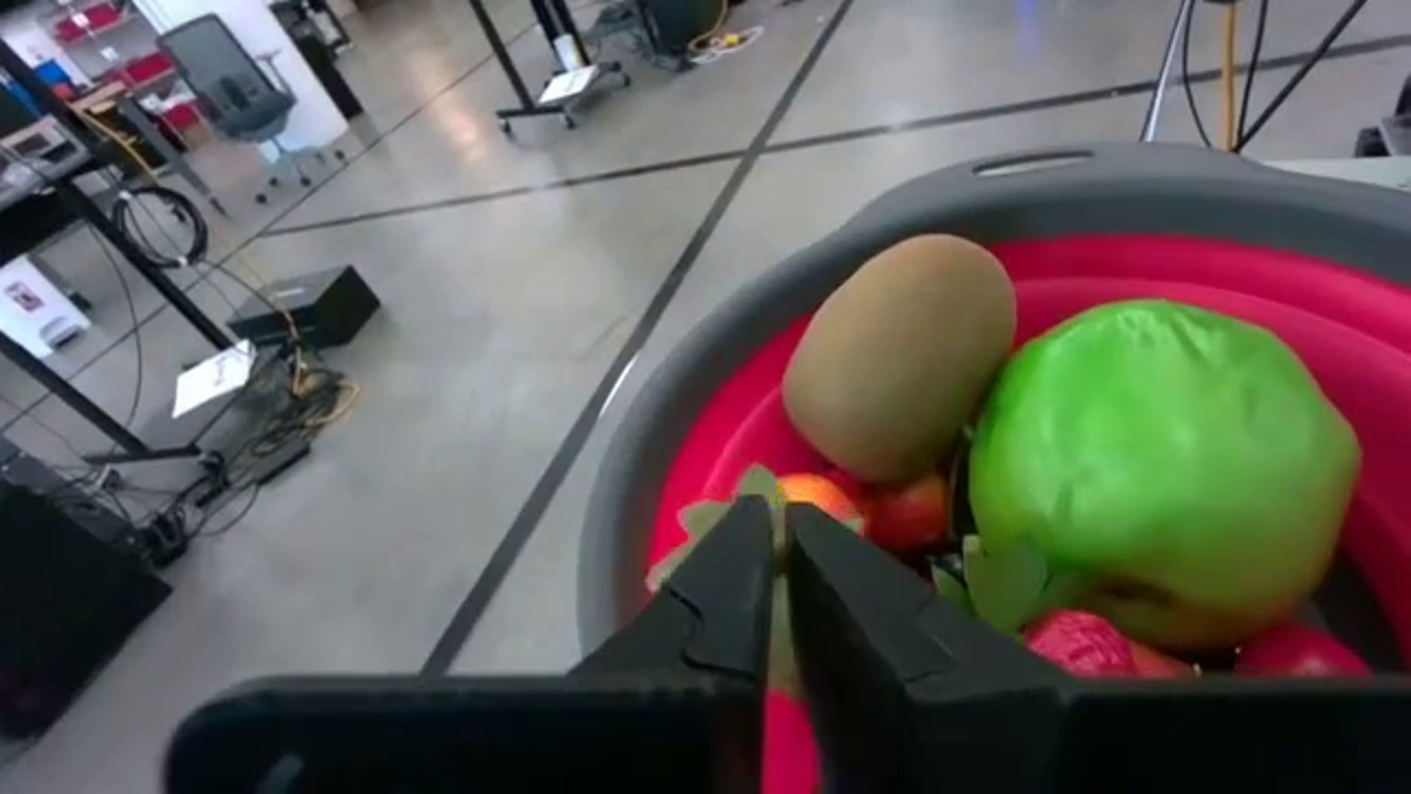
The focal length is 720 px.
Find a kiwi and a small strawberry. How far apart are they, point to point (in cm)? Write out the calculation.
Kiwi: pixel (909, 338), depth ≈ 17.8 cm
Small strawberry: pixel (1070, 638), depth ≈ 13.2 cm
Difference in the image plane ≈ 6.3 cm
Depth difference = 17.8 - 13.2 = 4.6 cm
Total distance = sqrt(difference in the image plane^2 + depth difference^2) = sqrt(6.3^2 + 4.6^2) = 7.8 cm
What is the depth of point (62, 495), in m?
1.862
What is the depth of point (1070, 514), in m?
0.145
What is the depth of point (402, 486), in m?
1.981
